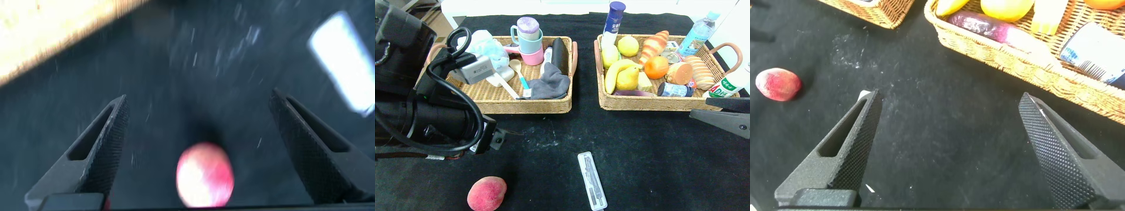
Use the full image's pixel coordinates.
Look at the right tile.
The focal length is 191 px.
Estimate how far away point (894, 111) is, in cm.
33.2
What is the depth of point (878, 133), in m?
0.333
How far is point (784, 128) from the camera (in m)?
0.415
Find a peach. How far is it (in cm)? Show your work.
Position in the image: (778, 84)
Edge pixels: (772, 100), (783, 68)
Span in the image = √((783 − 772)² + (100 − 68)²) = 34 px
Physical span ≈ 6.9 cm
Distance = focal length × physical span / span in the image = 191 × 6.9 / 34 = 38.8 cm
